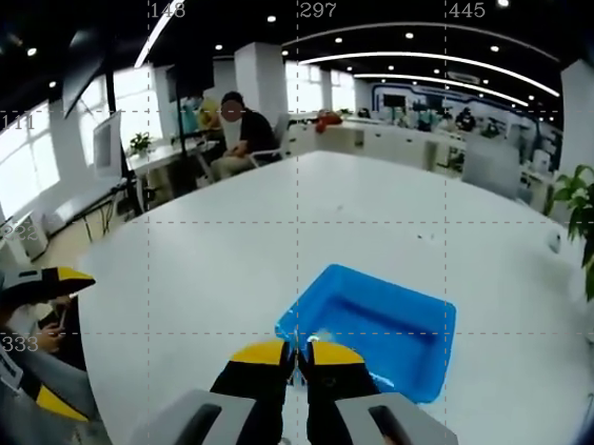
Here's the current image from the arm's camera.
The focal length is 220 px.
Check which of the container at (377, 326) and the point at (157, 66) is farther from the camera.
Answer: The point at (157, 66)
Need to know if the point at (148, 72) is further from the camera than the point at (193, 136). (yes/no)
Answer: Yes
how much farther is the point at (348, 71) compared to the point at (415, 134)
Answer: 320 centimetres
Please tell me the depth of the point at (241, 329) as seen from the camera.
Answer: 25 centimetres
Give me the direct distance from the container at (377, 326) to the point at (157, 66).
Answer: 489 centimetres
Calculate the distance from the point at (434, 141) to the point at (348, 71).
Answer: 492 centimetres
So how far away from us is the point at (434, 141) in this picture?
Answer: 206 centimetres
